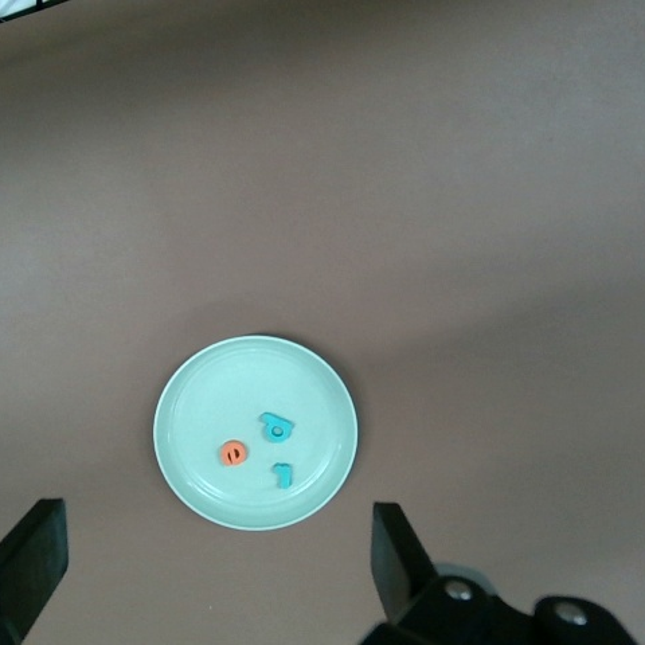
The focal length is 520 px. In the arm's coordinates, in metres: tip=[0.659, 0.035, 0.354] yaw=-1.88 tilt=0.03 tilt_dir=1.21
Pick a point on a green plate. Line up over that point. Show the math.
Green plate: pixel (215, 402)
Spot straight below the gripper: (255, 345)
Offset right in the image: about -0.041 m
Offset up in the image: about -0.058 m
Image right, in the arm's axes = (cos(yaw), sin(yaw)) = (cos(-1.88), sin(-1.88)) = (-0.304, -0.953)
Image up, in the arm's axes = (-sin(yaw), cos(yaw)) = (0.953, -0.304)
Move = offset right * image right + offset up * image up = -0.041 * (-0.304, -0.953) + (-0.058) * (0.953, -0.304) = (-0.043, 0.057) m
Goal = tip + move = (0.659, 0.035) + (-0.043, 0.057) = (0.616, 0.092) m
Length of the move = sqrt((-0.043)^2 + 0.057^2) = 0.071 m
Lined up to begin with (within 0.02 m)? 0.071 >= 0.02, so no
